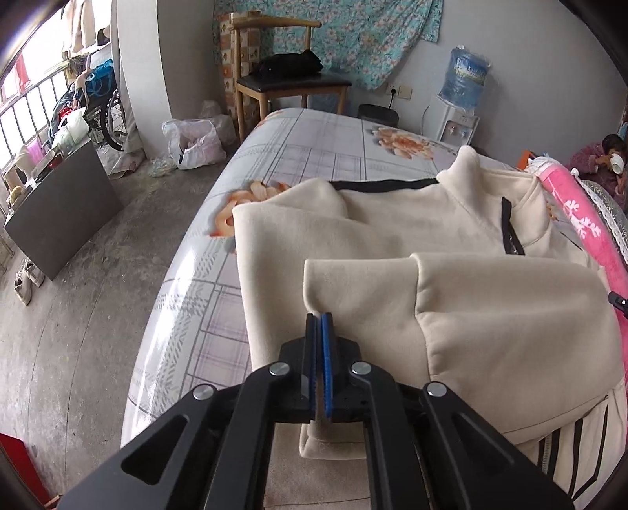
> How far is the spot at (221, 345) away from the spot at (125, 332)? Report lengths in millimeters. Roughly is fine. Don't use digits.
Six hundred ninety-two millimetres.
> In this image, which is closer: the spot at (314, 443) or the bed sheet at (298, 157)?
The spot at (314, 443).
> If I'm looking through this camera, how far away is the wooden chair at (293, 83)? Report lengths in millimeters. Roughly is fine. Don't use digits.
Six hundred eighty-two millimetres.
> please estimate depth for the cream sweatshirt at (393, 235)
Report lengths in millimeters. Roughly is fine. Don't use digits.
One hundred seventy millimetres.
